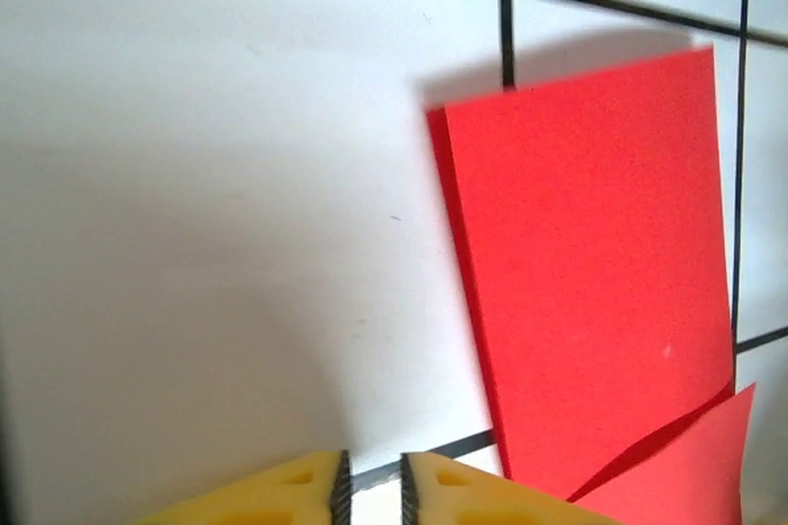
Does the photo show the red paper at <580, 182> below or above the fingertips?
Above.
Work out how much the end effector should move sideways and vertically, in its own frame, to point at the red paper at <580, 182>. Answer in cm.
4.9 centimeters right, 3.9 centimeters up.
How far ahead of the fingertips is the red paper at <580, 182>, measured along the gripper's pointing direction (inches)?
2.2 inches.
